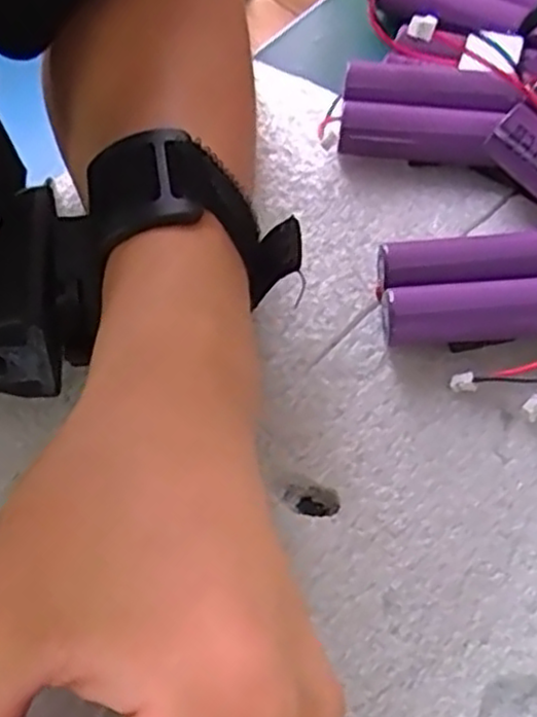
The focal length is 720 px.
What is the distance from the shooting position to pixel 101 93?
23.3cm

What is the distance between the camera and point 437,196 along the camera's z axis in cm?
27.7

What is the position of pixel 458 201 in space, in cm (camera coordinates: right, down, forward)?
(6.7, -5.5, 27.5)

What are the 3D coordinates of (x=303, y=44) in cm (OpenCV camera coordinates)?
(1.5, -14.9, 37.1)

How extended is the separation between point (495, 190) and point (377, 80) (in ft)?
0.195

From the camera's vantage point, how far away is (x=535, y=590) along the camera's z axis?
0.200 m

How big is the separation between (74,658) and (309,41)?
12.75 inches

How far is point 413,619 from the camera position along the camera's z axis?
197 mm

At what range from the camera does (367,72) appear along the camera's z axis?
283 millimetres

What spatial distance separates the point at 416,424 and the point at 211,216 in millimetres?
90

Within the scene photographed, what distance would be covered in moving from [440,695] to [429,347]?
10.7 cm

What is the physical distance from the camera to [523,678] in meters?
0.189

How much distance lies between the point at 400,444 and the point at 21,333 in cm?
11.7

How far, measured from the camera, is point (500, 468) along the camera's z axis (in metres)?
0.220

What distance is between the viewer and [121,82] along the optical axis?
0.761 ft

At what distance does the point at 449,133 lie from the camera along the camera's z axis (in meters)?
0.280

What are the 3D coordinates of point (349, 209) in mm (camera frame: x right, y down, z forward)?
(28, -53, 274)
